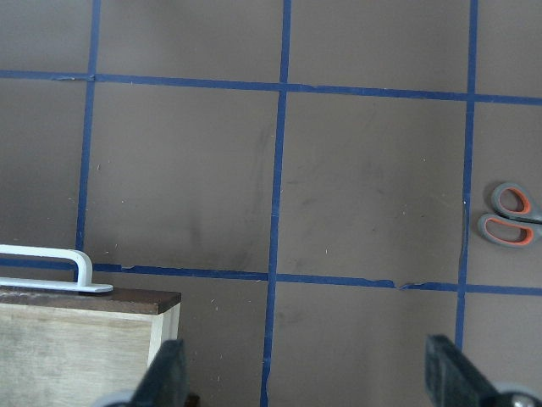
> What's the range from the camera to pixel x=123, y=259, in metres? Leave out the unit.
0.494
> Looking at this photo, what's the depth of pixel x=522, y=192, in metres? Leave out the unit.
0.487
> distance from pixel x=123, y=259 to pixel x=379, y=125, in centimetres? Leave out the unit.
36.3
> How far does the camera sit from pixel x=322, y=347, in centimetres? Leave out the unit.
49.2
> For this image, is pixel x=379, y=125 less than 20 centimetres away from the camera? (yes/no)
no
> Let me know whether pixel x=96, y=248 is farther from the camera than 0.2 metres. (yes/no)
yes
